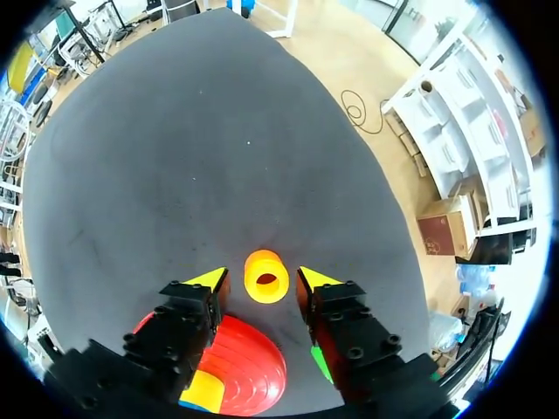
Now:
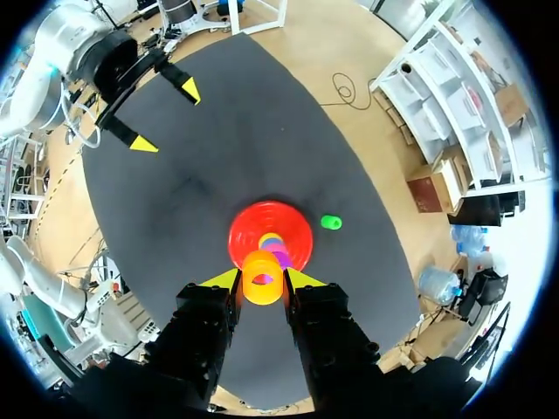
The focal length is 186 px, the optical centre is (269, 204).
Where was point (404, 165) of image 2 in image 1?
[416, 200]
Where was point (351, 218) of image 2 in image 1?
hidden
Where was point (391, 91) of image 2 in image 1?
[407, 113]
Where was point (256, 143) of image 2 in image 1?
[180, 170]
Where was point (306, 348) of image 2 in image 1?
on the gripper
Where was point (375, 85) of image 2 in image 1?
[388, 106]
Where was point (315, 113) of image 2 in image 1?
[322, 111]
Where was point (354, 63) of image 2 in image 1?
[365, 81]
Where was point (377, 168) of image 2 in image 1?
hidden
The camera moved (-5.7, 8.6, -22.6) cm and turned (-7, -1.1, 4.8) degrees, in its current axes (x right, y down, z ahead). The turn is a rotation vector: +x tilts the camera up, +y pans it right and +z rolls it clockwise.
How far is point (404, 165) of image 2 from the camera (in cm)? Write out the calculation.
Same point in image 1: (416, 200)
Lens distortion: too large to triangulate
Depth by eye ≈ 120.2 cm
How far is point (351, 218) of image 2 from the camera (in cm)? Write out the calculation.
Same point in image 1: hidden, so can't triangulate
Depth by eye ≈ 38.5 cm
